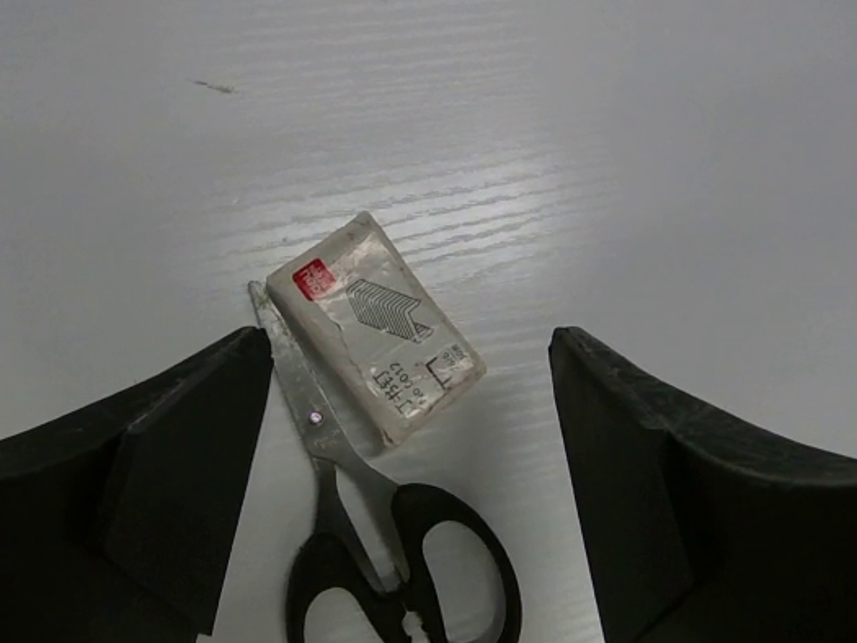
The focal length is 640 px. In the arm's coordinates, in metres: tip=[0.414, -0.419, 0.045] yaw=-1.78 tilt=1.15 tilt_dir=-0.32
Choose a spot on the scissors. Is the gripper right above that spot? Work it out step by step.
Scissors: at (407, 511)
Where the gripper would land: (398, 344)
Offset right in the picture ~ 0.005 m
Offset up in the picture ~ -0.042 m
Picture right, in the arm's axes = (cos(yaw), sin(yaw)) = (cos(-1.78), sin(-1.78)) = (-0.208, -0.978)
Picture up, in the arm's axes = (-sin(yaw), cos(yaw)) = (0.978, -0.208)
Move = offset right * picture right + offset up * picture up = 0.005 * (-0.208, -0.978) + (-0.042) * (0.978, -0.208) = (-0.042, 0.004) m
New position = tip + move = (0.414, -0.419) + (-0.042, 0.004) = (0.372, -0.415) m
Distance to move = sqrt((-0.042)**2 + 0.004**2) = 0.042 m
Lined up (within 0.02 m)? 0.042 >= 0.02, so no
